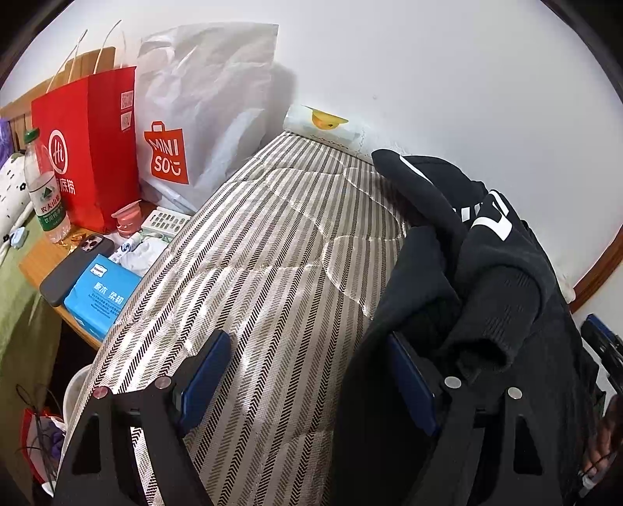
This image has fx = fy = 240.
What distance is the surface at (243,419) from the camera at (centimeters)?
9.2 cm
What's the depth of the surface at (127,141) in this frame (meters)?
0.260 m
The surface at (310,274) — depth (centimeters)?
15.9 cm
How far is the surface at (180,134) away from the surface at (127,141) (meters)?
0.120 m
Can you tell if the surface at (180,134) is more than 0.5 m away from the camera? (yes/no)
no
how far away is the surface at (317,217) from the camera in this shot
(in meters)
0.201 m
